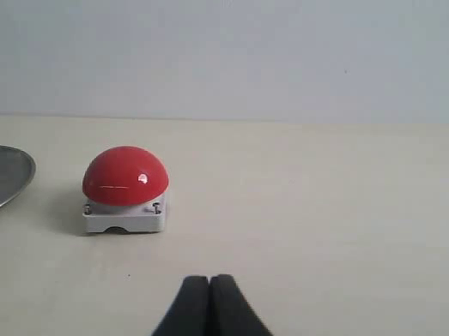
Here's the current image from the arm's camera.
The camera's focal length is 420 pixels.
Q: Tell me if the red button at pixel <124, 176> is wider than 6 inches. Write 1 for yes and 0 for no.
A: 0
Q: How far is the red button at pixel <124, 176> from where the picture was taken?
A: The red button at pixel <124, 176> sits about 16.0 inches away.
